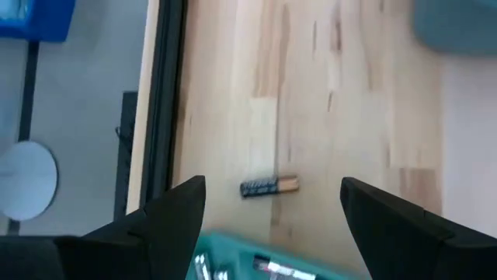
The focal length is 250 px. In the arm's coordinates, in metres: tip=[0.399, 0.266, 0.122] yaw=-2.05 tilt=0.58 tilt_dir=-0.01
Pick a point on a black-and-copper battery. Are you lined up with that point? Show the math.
Black-and-copper battery: pixel (275, 185)
Where the gripper would land: (300, 185)
Offset right in the picture ≈ -0.020 m
Offset up in the picture ≈ 0.001 m
Picture right, in the arm's axes = (cos(yaw), sin(yaw)) = (cos(-2.05), sin(-2.05)) = (-0.461, -0.887)
Picture up, in the arm's axes = (-sin(yaw), cos(yaw)) = (0.887, -0.461)
Move = offset right × picture right + offset up × picture up = -0.020 × (-0.461, -0.887) + 0.001 × (0.887, -0.461) = (0.010, 0.017) m
New position = tip + move = (0.399, 0.266) + (0.010, 0.017) = (0.409, 0.283) m
Length of the move = √(0.010² + 0.017²) = 0.01972 m
Lined up (within 0.02 m)? 0.01972 < 0.02, so yes
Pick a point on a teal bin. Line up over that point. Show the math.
Teal bin: pixel (231, 253)
Where the gripper would land: (300, 185)
Offset right in the picture ≈ -0.059 m
Offset up in the picture ≈ -0.055 m
Picture right, in the arm's axes = (cos(yaw), sin(yaw)) = (cos(-2.05), sin(-2.05)) = (-0.461, -0.887)
Picture up, in the arm's axes = (-sin(yaw), cos(yaw)) = (0.887, -0.461)
Move = offset right × picture right + offset up × picture up = -0.059 × (-0.461, -0.887) + (-0.055) × (0.887, -0.461) = (-0.022, 0.078) m
New position = tip + move = (0.399, 0.266) + (-0.022, 0.078) = (0.377, 0.344) m
Length of the move = √((-0.022)² + 0.078²) = 0.081 m
Lined up to begin with (within 0.02 m)? 0.081 ≥ 0.02, so no
